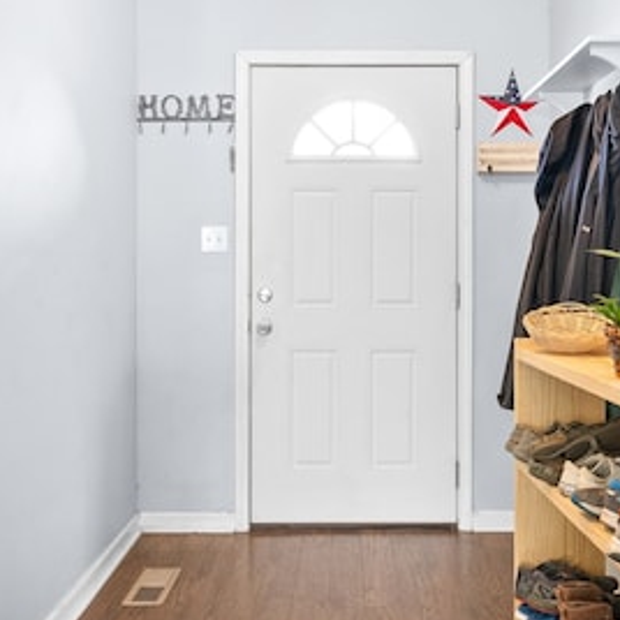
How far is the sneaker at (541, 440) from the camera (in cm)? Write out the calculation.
Edges: (506, 444), (566, 443)
Physical size parallel to the image plane ≈ 16.7 cm
Size in the image = √((566 - 506)² + (444 - 443)²) = 60 px
Focal length ≈ 810 px
Depth = focal length · physical size / size in the image = 810 · 16.7 / 60 = 225.4 cm
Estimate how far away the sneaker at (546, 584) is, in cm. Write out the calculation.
Edges: (514, 585), (618, 585)
Physical size parallel to the image plane ≈ 29.4 cm
Size in the image = 618 - 514 = 104 px
Depth = focal length · physical size / size in the image = 810 · 29.4 / 104 = 229.0 cm
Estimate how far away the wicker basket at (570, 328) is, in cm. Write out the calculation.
Edges: (523, 326), (608, 326)
Physical size parallel to the image plane ≈ 21.5 cm
Size in the image = 608 - 523 = 85 px
Depth = focal length · physical size / size in the image = 810 · 21.5 / 85 = 204.9 cm
